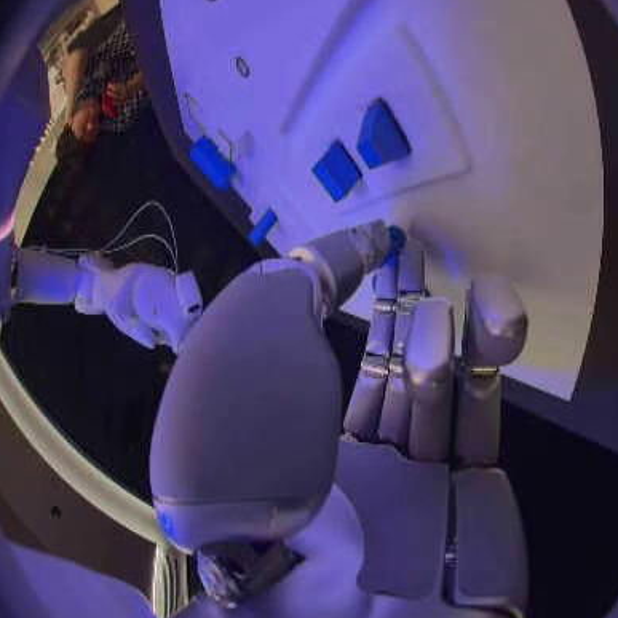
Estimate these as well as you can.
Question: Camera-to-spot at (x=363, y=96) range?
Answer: 7.3 cm

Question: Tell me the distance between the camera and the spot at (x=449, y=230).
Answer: 9.6 cm

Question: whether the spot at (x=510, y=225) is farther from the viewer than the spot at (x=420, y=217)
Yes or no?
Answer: no

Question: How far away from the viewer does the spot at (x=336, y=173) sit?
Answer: 10.2 cm

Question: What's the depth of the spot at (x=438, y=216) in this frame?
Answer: 9.6 cm

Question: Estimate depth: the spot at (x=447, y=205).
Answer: 8.6 cm

